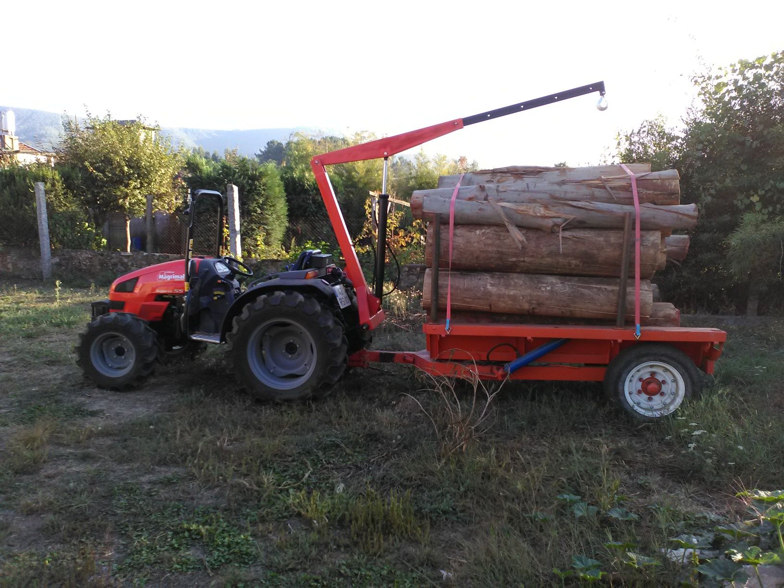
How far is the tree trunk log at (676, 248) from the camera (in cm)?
561.7
